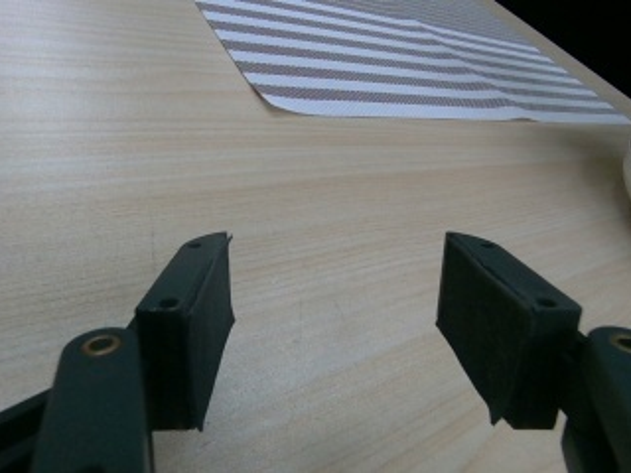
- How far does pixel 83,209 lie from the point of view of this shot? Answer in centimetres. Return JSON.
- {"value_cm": 13.4}
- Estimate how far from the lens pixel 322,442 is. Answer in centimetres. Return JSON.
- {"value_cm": 11.6}
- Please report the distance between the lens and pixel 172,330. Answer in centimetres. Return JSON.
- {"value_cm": 6.8}
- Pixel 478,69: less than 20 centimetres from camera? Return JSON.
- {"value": false}
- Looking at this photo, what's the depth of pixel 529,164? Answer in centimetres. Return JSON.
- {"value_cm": 28.8}
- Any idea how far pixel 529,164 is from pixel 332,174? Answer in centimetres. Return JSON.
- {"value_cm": 16.4}
